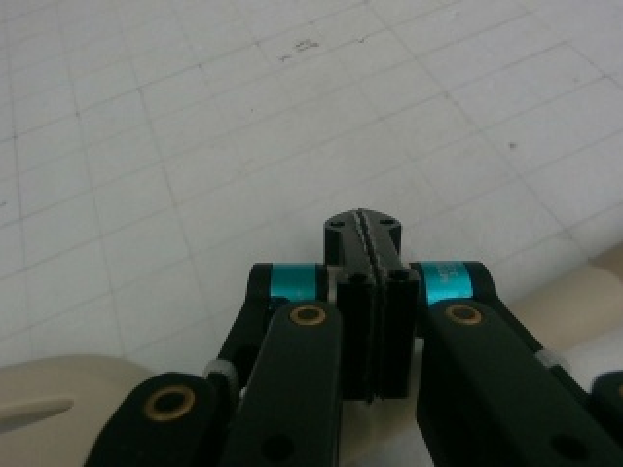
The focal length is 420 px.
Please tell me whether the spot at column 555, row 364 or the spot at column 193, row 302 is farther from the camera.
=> spot at column 193, row 302
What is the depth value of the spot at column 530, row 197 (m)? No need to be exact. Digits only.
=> 0.12
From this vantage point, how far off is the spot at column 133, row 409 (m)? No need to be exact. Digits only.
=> 0.05
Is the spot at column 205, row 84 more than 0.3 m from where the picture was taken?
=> no
